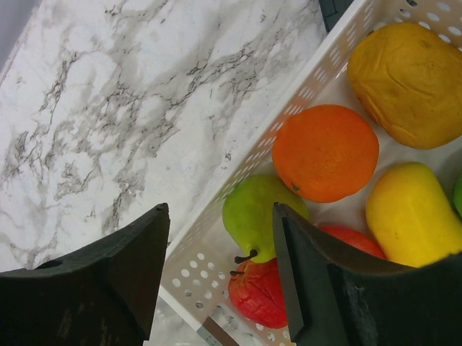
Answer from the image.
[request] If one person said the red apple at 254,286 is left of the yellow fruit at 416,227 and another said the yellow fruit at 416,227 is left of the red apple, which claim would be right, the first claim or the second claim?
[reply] The first claim
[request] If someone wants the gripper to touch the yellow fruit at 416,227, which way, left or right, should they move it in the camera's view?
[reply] Right
